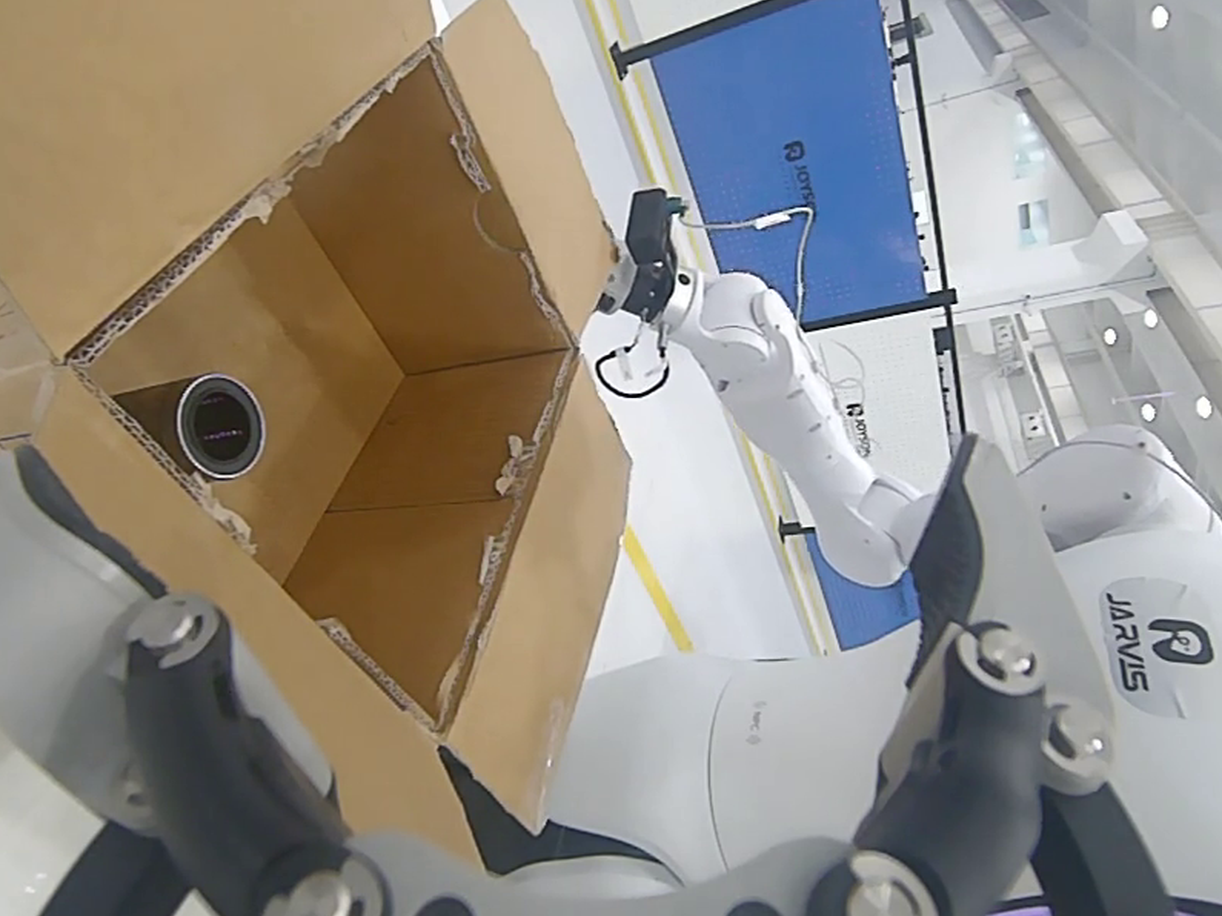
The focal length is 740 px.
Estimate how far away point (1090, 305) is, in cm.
592.9
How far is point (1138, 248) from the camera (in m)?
5.592
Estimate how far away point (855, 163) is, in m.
2.912
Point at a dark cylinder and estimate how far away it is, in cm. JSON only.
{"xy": [206, 423], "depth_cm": 35.4}
